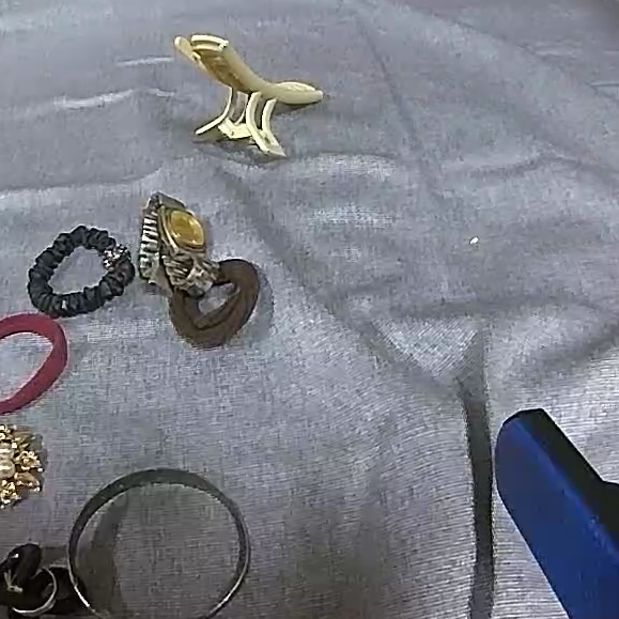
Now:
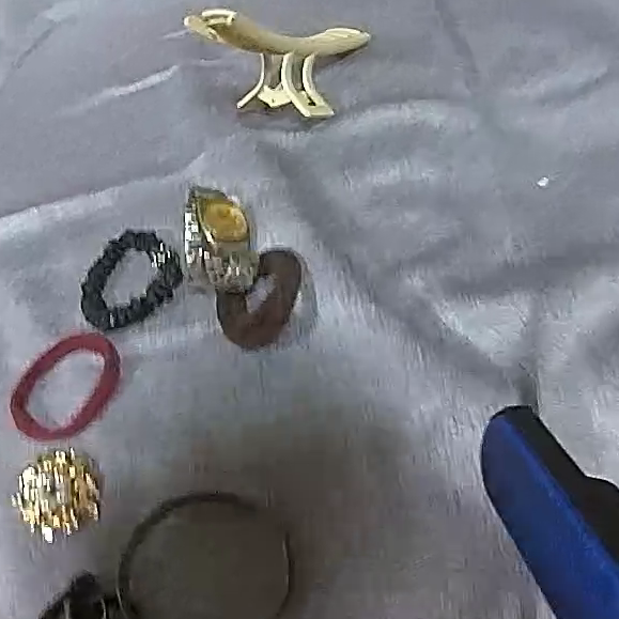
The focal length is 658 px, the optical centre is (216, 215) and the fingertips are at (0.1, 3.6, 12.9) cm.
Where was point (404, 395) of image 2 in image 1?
[358, 398]
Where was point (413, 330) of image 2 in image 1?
[367, 344]
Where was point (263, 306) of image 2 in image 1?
[220, 309]
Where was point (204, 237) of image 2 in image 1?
[165, 240]
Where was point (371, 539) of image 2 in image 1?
[326, 526]
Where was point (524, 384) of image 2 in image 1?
[466, 397]
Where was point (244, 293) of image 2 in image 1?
[200, 296]
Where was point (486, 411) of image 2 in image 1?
[441, 416]
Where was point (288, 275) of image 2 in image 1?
[248, 284]
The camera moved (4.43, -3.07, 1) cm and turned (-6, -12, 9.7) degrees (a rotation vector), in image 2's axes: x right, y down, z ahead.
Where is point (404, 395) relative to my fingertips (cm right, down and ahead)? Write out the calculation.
Same point in image 1: (358, 398)
Lens distortion: noticeable, but triangulation still works here
Corrected for the turn = (358, 398) rotated by (6, 12, -9.7) degrees = (531, 297)
Disparity in x = 531 - 404 = 127 px
Pixels from centre = 531 - 216 = 315 px
Depth = (focal length × move right - pixels from centre × move ahead) / disparity = (658 × 4.43 - 315 × 1) / 127 = (2914.94 - 315) / 127 = 2599.94 / 127 = 20.5 cm
Right of the camera ≈ 6.2 cm
Down from the camera ≈ 5.9 cm
Offset = (right, down, depth) - fingertips = (6.2, 5.9, 20.5) - (0.1, 3.6, 12.9) = (6.1, 2.3, 7.6) cm
Between the fingers? no
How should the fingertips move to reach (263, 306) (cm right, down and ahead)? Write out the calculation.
Same point in image 1: (220, 309)
Lens distortion: small
Corrected for the turn = (220, 309) rotated by (6, 12, -9.7) degrees = (369, 227)
Disparity in x = 369 - 263 = 106 px
Pixels from centre = 369 - 216 = 153 px
Depth = (focal length × move right - pixels from centre × move ahead) / disparity = (658 × 4.43 - 153 × 1) / 106 = (2914.94 - 153) / 106 = 2761.94 / 106 = 26.1 cm
Right of the camera = (x - centre x) × depth / focal length = (263 - 216) × 26.1 / 658 = 1.9 cm
Down from the camera = (y - centre y) × depth / focal length = (306 - 215) × 26.1 / 658 = 3.6 cm
Offset = (right, down, depth) - fingertips = (1.9, 3.6, 26.1) - (0.1, 3.6, 12.9) = (1.8, 0.0, 13.2) cm
Between the fingers? no
